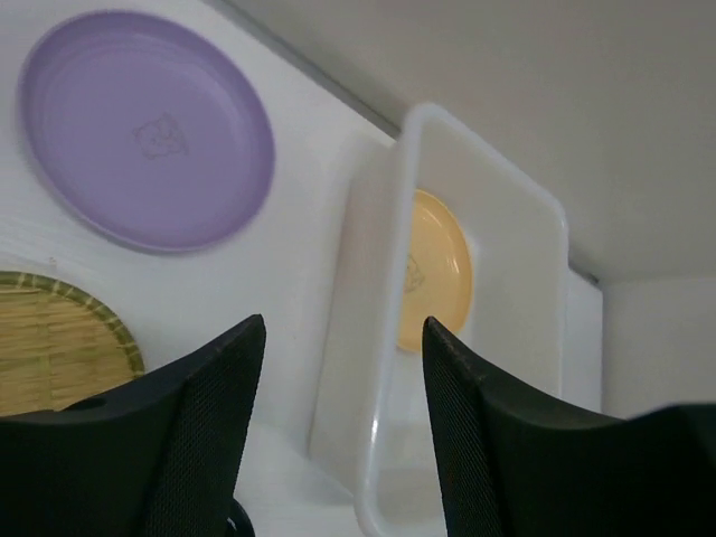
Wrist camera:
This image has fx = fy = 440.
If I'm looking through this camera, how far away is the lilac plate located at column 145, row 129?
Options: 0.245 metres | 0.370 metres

0.370 metres

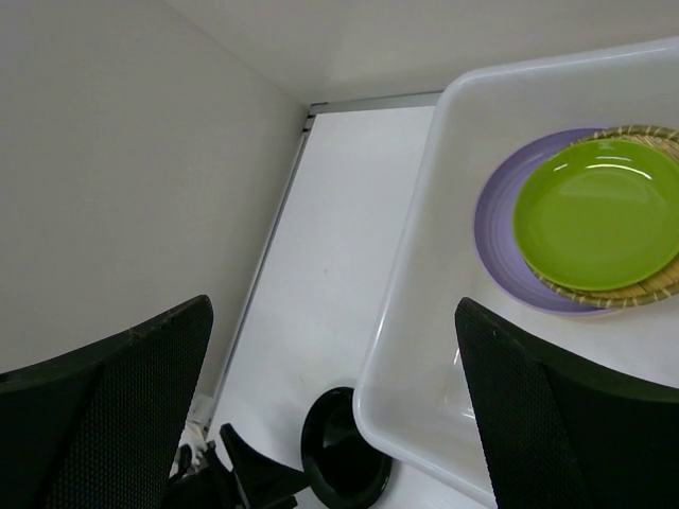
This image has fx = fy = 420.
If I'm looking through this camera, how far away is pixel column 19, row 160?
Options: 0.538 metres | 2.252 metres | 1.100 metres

0.538 metres

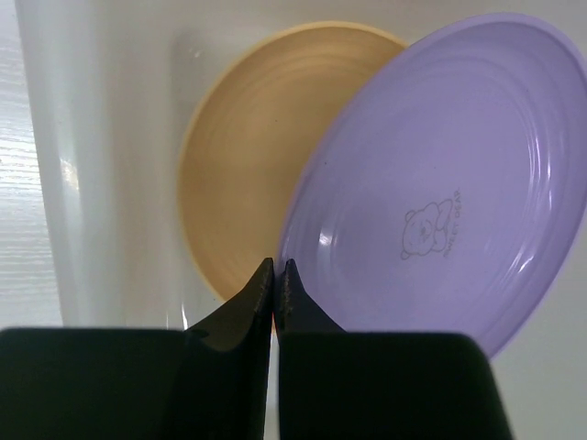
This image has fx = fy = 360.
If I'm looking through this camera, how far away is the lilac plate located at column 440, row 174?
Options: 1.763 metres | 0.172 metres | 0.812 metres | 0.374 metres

0.172 metres

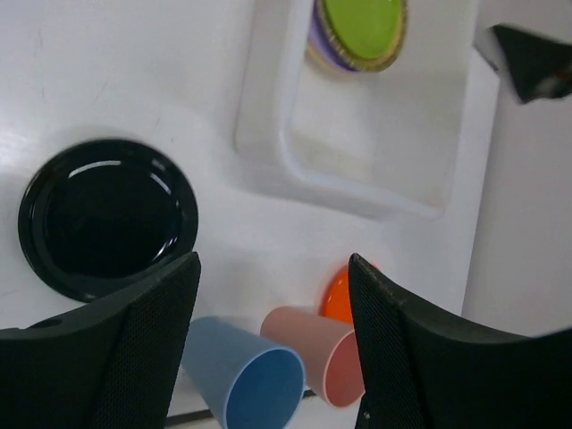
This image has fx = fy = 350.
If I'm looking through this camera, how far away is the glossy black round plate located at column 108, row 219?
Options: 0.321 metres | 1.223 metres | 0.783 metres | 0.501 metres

0.321 metres

